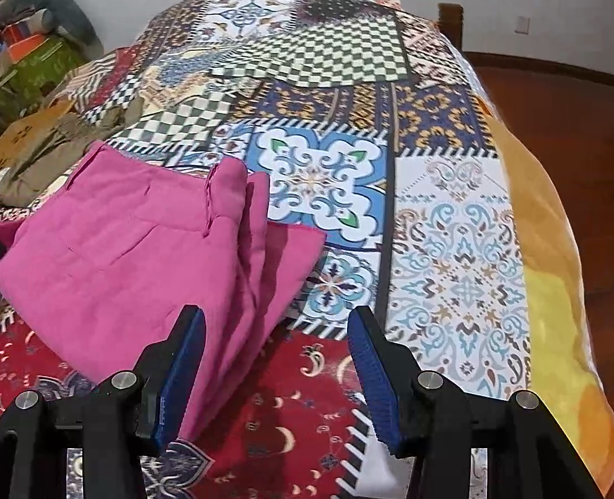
The camera is separated from pixel (82, 78) by 83.8 cm.
Of the pair the olive pants @ (47, 159) and the pink pants @ (141, 253), the one farther out is the olive pants.
In camera coordinates, pixel (412, 90) has a depth of 35.6 cm.
As the crow flies, pixel (521, 361) to pixel (82, 78) is 126.0 cm.
The distance from the camera to pixel (521, 361) is 17.4 cm.
The straight-line distance between pixel (46, 54) and the olive pants @ (47, 159) is 130.1 cm.
Measured from the camera, pixel (46, 54) is 105.7 cm away.
